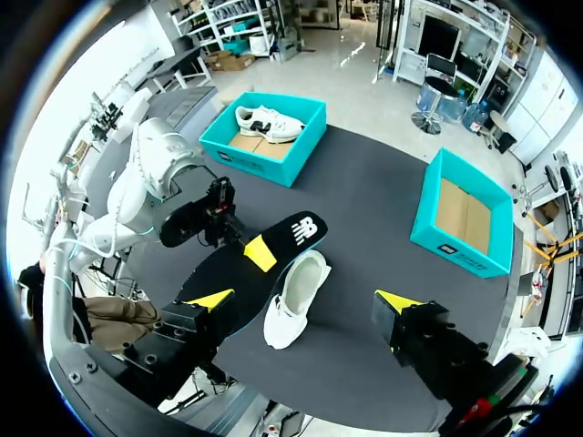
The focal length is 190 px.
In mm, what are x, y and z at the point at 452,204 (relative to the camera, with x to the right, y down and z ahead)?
(527, -71, 541)

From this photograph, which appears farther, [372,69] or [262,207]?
[372,69]

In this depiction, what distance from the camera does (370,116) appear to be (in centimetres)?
171.3

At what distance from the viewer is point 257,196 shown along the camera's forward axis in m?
0.625

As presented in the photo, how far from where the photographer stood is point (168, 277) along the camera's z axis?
569 mm

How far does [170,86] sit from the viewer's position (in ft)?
8.432

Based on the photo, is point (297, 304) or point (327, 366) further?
point (327, 366)

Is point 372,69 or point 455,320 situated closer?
point 455,320

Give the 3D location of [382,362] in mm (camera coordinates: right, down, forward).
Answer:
(225, 410, 423)

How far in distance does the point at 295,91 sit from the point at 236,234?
2391 millimetres

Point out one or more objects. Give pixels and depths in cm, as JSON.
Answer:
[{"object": "insole", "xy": [292, 236], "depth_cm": 26.9}]

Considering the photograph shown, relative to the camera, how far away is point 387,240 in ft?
1.759

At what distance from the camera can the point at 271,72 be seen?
219.7cm

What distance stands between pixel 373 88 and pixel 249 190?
7.491ft

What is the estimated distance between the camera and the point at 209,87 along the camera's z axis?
969mm

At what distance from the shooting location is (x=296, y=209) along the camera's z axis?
59.5 cm

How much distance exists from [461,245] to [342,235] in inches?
13.74

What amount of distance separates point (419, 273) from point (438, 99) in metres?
1.773
